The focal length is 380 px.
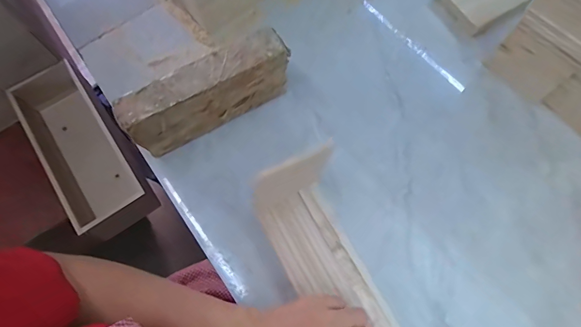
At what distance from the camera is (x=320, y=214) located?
1.511 ft

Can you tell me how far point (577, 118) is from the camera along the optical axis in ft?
1.60

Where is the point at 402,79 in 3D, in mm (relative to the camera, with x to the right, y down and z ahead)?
(159, -121, 536)

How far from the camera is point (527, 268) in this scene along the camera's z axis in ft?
1.48

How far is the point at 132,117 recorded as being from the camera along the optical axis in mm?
412

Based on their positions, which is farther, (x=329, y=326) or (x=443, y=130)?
(x=443, y=130)

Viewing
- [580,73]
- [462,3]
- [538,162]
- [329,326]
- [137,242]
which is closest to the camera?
[329,326]

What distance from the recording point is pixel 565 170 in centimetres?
49.0

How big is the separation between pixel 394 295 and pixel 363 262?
5.0 centimetres

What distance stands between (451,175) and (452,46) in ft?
0.66

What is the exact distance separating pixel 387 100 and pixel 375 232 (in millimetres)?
185

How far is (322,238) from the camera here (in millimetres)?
452

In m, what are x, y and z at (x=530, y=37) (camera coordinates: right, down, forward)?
(0.288, -0.152, 0.451)

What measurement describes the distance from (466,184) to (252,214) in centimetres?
27.8

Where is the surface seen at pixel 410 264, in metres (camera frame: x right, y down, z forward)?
(0.145, 0.122, 0.453)

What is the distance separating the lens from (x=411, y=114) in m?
0.52

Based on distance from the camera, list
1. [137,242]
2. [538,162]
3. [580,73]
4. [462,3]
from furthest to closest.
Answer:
[137,242] > [462,3] > [538,162] > [580,73]

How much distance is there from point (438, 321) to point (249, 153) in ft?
1.01

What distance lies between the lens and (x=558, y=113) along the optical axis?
49.8 cm

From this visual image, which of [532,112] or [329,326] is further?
[532,112]

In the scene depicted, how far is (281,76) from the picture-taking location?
0.48 meters

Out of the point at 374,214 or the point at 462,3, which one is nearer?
the point at 374,214

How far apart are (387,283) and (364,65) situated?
11.78 inches
